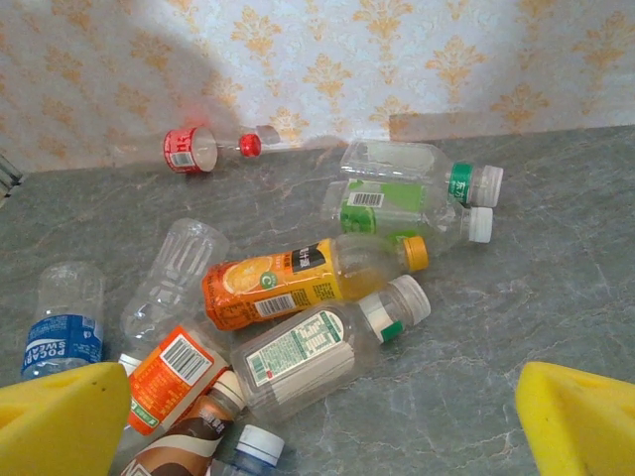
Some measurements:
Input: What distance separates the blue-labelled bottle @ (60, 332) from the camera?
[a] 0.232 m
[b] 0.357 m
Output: b
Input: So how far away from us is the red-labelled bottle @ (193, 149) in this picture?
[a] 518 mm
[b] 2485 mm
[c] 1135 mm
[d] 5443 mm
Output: a
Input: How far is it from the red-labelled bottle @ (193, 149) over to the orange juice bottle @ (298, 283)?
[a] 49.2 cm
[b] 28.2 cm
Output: b
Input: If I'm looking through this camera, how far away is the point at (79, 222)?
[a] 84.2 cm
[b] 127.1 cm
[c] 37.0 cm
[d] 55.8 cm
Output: d
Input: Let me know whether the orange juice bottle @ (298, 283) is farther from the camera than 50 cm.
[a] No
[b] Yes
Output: a
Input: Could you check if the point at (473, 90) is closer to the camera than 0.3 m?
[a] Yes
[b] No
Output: b
